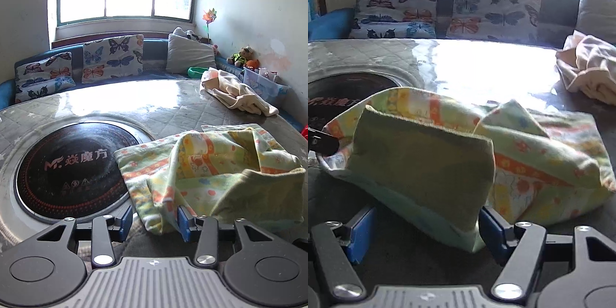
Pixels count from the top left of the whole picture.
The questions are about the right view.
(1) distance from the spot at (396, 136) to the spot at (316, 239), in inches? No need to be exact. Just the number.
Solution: 4
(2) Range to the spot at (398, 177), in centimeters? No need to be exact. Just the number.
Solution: 18
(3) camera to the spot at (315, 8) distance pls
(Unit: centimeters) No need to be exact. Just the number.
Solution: 309
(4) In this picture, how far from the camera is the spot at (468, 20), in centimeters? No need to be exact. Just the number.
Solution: 169
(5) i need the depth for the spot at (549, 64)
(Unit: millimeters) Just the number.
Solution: 543
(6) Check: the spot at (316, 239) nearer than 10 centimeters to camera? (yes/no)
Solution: Yes
